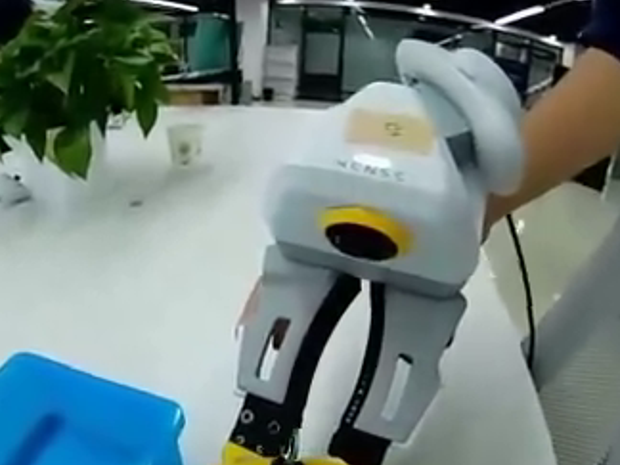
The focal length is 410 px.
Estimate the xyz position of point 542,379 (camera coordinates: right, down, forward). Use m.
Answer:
(0.204, 0.120, 0.288)

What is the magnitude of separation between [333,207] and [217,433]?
0.18 metres

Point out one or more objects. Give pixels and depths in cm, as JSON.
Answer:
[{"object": "leafy potted plant", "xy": [58, 77], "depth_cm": 38.0}]

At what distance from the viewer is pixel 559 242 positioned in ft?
8.61

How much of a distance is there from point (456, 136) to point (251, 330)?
4.40 inches

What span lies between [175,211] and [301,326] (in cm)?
42.7

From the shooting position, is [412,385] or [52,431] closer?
[412,385]

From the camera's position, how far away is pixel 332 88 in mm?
5816

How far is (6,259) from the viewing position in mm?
389

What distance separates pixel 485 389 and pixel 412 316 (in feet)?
0.55

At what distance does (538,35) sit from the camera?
4.99 metres

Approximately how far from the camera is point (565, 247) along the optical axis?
8.306 ft

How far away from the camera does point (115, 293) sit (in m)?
0.35

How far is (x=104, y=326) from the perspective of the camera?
0.995 feet

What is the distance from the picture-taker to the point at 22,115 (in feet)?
1.31

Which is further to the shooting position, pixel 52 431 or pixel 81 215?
pixel 81 215

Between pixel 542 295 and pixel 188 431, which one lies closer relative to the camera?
pixel 188 431

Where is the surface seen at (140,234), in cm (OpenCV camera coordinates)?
(-20.9, -0.1, 46.8)
